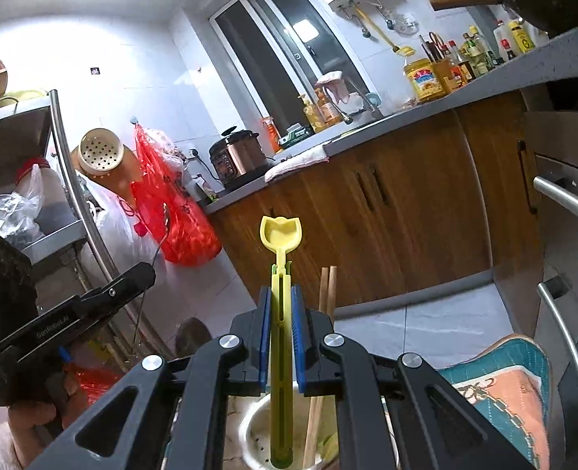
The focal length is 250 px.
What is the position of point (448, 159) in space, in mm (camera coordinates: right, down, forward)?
(566, -263, 719)

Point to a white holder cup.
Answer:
(258, 462)

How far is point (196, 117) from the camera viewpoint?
135.3 centimetres

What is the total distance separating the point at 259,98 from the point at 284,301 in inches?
70.21

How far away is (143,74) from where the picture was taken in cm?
103.4

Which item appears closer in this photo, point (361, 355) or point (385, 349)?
point (361, 355)

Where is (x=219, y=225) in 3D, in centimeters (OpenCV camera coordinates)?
(-34.9, -5.0, 121.5)

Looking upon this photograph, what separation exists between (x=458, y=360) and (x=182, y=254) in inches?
44.19

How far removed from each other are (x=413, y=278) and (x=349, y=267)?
28.9 cm

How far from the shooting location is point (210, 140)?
4.631 ft

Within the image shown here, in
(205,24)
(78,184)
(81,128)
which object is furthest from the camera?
(205,24)

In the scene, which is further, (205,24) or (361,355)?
(205,24)

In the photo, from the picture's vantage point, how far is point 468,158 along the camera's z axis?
0.684 meters

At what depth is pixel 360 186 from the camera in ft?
2.916

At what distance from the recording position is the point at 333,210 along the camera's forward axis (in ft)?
3.175

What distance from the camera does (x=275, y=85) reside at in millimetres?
1500

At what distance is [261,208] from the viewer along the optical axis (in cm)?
108.6

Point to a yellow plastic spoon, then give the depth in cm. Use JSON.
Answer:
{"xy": [281, 231], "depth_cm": 15.4}

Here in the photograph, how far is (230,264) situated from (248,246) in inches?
6.75
